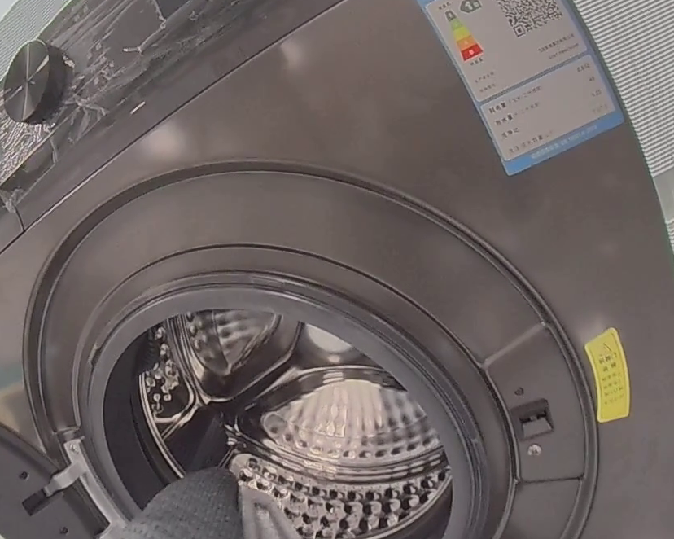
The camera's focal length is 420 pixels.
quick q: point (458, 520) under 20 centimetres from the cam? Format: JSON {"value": false}
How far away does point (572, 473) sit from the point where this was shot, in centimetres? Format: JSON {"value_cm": 24}
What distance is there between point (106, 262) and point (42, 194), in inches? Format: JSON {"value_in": 3}
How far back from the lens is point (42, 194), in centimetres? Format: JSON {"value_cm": 25}
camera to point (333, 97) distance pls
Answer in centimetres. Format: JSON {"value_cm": 21}
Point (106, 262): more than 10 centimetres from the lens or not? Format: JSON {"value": true}
